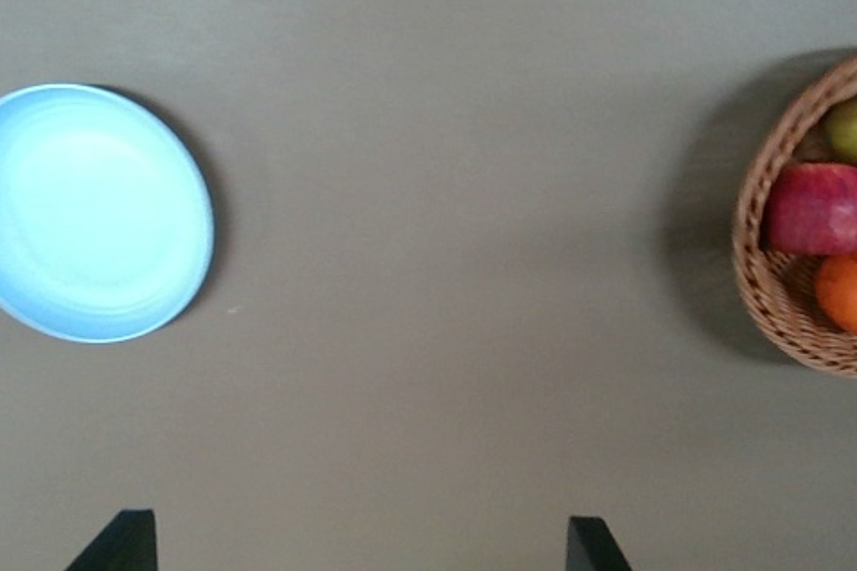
Query: How far does the arm still need to advance before the fingertips are even with the red apple near 818,207? Answer in inches.
Result: roughly 12 inches
Query: Compute the lateral displacement of the red apple near 818,207 from the center of the fingertips. Answer in inches.
Result: 11 inches to the right
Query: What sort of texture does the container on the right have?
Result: It has a woven, wicker-like texture with a braided rim.
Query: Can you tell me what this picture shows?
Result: A light blue plate and a woven basket of fruit sit at opposite sides of a plain grayish-brown surface, with two dark gripper tips showing at the bottom edge.
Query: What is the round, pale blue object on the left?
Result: It is a plate or shallow dish.
Query: Operator here: in the gripper camera, should I jog up or down to aim at the red apple near 818,207?
Result: up
